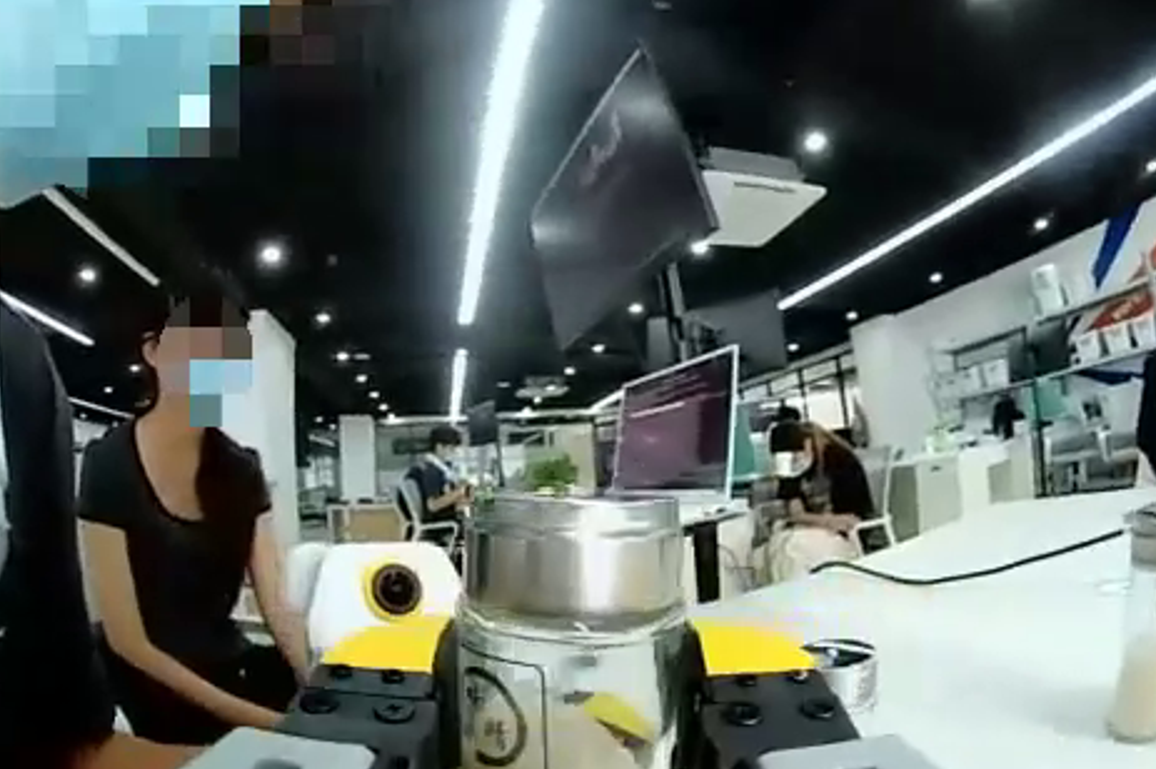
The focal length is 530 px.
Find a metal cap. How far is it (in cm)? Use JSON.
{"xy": [550, 555], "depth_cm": 8.6}
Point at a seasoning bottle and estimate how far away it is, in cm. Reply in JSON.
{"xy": [570, 612], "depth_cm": 8.2}
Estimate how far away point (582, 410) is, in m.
6.093
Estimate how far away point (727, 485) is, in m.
0.727
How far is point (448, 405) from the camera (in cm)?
638.4
